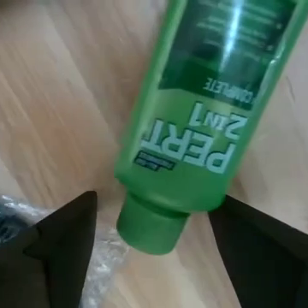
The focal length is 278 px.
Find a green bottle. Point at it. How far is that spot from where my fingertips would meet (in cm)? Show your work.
Where the fingertips would meet: at (155, 202), depth: about 10.9 cm
Green bottle: at (213, 111), depth: about 7.3 cm
Forward = object depth - fingertip depth = 7.3 - 10.9 = -3.6 cm
Right of the fingertips: about 1.2 cm
Down from the fingertips: about -3.0 cm
Straight-line distance = sqrt(forward^2 + right^2 + down^2) = sqrt((-3.6)^2 + 1.2^2 + (-3.0)^2) = 4.8 cm
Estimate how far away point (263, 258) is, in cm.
7.0
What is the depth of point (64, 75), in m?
0.10
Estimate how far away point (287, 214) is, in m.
0.11
